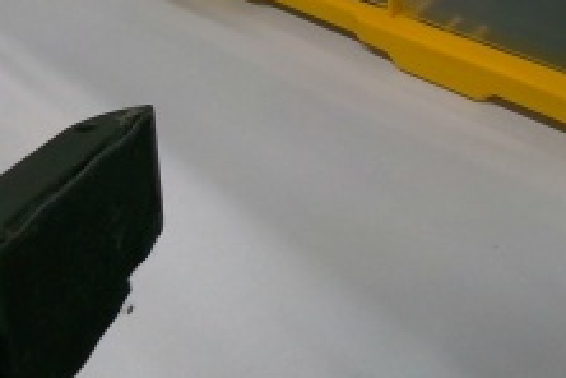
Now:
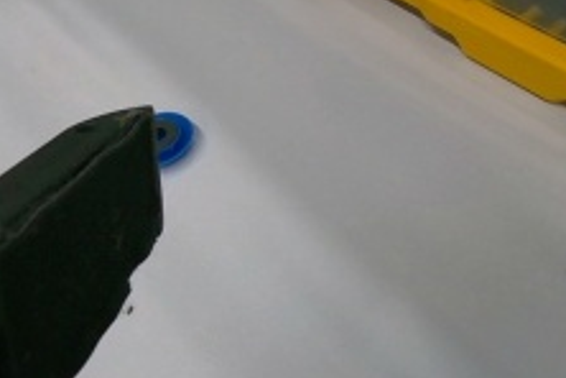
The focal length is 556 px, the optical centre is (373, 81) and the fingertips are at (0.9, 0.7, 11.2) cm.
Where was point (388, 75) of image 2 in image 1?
[327, 93]
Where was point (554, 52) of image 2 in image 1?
[476, 53]
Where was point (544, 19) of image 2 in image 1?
[466, 26]
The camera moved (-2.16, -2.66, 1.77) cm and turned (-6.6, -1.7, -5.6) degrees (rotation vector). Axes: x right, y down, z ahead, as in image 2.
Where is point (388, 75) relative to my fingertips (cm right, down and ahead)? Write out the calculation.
Match in image 1: (327, 93)
Lens distortion: small
Corrected for the turn = (327, 93) rotated by (6.6, 1.7, 5.6) degrees = (346, 25)
Disparity in y = 25 − 75 = -50 px
Pixels from centre = 25 − 81 = -56 px
Depth = (focal length × move down − pixels from centre × move ahead) ÷ disparity = (556 × (-2.66) − (-56) × 1.77) ÷ (-50) = (-1478.96 − (-99.12)) ÷ (-50) = -1379.84 ÷ (-50) = 27.6 cm
Right of the camera = (x − centre x) × depth ÷ focal length = (388 − 373) × 27.6 ÷ 556 = 0.7 cm
Down from the camera = (y − centre y) × depth ÷ focal length = (75 − 81) × 27.6 ÷ 556 = -0.3 cm
From the fingertips = (right, down, depth) − fingertips = (0.7, -0.3, 27.6) − (0.9, 0.7, 11.2) = (-0.2, -1.0, 16.4) cm
Between the fingers? no
